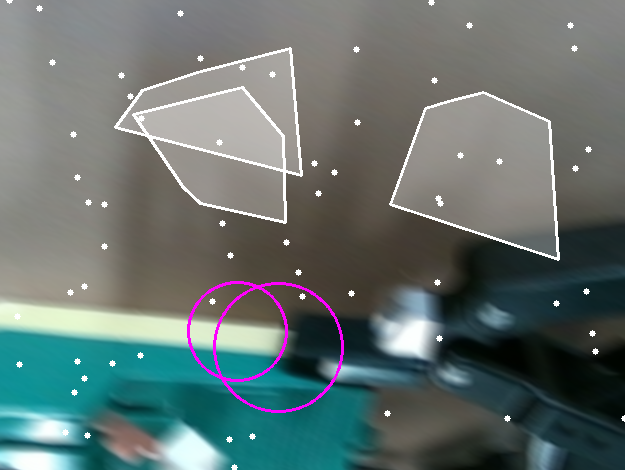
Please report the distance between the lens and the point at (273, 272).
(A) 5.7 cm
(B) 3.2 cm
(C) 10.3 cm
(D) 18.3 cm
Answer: D
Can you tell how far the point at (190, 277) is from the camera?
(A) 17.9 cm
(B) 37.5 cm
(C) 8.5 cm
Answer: A
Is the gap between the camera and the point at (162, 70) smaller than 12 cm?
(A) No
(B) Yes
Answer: A
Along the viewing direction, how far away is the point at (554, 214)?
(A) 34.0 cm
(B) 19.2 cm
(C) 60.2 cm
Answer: B
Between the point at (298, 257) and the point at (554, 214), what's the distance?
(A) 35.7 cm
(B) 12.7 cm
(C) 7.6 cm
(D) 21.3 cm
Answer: C
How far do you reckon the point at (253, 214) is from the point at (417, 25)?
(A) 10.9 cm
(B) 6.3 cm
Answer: B
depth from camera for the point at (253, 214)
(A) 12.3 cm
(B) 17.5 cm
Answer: B
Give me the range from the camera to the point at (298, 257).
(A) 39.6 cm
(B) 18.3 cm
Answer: B
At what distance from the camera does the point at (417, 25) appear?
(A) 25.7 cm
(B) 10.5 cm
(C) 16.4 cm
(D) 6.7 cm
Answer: C
